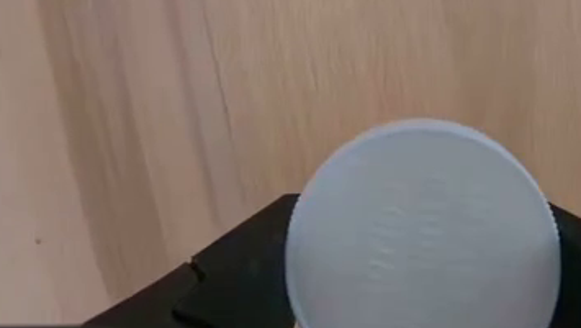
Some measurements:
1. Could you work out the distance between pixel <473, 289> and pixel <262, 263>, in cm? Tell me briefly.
Just about 3.4 centimeters.
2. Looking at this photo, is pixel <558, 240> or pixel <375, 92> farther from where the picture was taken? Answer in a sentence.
The farther one is pixel <375, 92>.
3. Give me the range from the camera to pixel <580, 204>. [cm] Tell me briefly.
Estimated at 16.0 centimeters.
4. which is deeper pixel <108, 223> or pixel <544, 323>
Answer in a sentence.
That's pixel <108, 223>.
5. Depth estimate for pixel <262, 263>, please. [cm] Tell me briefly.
Looks like 7.8 centimeters.
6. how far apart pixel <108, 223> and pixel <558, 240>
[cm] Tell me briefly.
roughly 18.1 centimeters
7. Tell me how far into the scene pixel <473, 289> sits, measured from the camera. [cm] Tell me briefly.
Somewhere near 8.4 centimeters.
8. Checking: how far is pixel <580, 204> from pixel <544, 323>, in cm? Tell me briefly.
Roughly 9.4 centimeters in a straight line.
